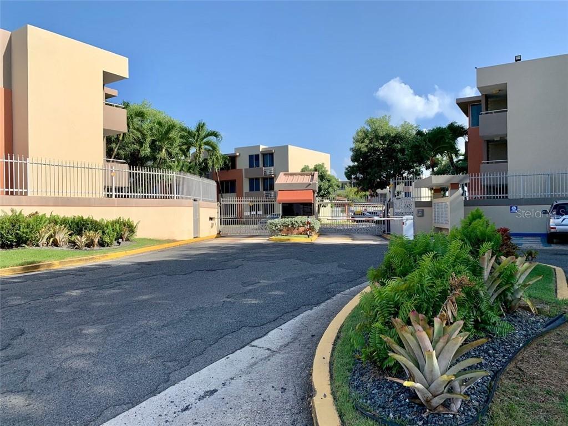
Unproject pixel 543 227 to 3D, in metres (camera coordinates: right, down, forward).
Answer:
(11.95, 0.68, 17.52)

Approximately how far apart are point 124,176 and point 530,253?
1720 cm

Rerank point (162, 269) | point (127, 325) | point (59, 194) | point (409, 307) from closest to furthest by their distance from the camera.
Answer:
1. point (409, 307)
2. point (127, 325)
3. point (162, 269)
4. point (59, 194)

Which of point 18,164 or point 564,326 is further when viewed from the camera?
point 18,164

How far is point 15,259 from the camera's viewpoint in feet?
33.4

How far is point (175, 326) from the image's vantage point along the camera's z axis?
17.3 feet

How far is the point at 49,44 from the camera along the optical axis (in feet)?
60.8

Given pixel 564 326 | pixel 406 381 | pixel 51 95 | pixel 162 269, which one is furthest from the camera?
pixel 51 95

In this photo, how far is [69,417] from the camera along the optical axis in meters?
3.13

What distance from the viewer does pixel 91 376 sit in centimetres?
384

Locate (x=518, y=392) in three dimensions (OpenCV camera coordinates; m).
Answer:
(1.83, 1.40, 2.96)

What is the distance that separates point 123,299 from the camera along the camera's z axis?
6707 mm

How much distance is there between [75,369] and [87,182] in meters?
14.2

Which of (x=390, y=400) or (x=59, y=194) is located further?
(x=59, y=194)

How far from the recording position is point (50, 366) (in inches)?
159

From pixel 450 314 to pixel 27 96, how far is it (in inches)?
810

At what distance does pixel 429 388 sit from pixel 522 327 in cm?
213

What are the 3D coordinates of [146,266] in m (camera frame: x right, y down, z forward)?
(-3.72, 1.45, 10.30)

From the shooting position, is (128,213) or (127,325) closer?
(127,325)

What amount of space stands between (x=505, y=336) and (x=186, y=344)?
3588 millimetres

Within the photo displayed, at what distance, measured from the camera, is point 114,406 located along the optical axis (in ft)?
10.8

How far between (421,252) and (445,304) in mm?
1439

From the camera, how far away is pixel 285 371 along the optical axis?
4.01 m
